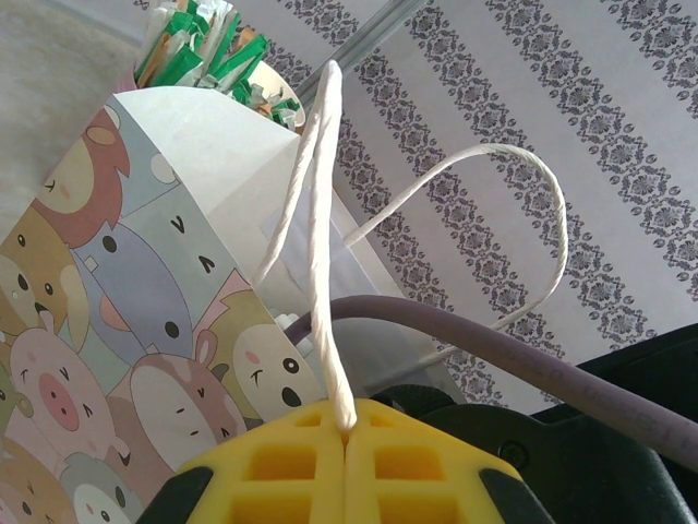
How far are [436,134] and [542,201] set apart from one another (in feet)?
0.77

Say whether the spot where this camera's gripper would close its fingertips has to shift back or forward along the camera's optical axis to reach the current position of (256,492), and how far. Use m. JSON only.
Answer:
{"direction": "back", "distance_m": 0.035}

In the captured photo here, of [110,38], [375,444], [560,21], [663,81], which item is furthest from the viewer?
[560,21]

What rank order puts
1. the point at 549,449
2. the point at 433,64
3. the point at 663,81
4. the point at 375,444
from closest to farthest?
the point at 375,444, the point at 549,449, the point at 663,81, the point at 433,64

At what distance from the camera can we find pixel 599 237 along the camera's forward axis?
0.69 meters

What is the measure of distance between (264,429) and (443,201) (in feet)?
2.60

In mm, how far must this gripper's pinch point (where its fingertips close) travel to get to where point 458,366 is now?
772

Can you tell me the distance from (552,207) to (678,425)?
2.370ft

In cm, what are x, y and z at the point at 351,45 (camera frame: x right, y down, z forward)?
(2.1, -45.8, 88.8)

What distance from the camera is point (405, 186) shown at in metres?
0.87

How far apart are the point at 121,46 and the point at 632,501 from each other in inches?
28.84

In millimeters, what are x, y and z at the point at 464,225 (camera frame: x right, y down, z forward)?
(230, -76, 807)

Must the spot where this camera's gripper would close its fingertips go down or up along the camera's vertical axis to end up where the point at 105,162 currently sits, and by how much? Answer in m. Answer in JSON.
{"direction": "up", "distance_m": 0.067}

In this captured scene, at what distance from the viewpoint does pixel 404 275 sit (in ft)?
2.85

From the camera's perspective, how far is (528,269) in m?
0.75

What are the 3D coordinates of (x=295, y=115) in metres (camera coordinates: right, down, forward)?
(-0.041, -0.133, 0.379)

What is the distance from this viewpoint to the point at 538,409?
746mm

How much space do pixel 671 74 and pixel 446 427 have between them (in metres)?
0.79

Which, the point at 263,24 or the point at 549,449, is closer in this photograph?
the point at 549,449

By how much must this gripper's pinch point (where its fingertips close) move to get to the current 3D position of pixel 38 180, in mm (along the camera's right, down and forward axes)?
(-285, -114, 305)

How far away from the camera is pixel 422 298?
85.2 cm

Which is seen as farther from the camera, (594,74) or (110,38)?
(594,74)

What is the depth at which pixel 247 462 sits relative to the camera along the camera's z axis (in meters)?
0.07

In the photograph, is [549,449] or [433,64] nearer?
[549,449]

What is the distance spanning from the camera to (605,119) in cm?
68.7

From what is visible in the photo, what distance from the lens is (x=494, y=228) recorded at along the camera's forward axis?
2.555ft

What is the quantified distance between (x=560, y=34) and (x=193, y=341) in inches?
32.58
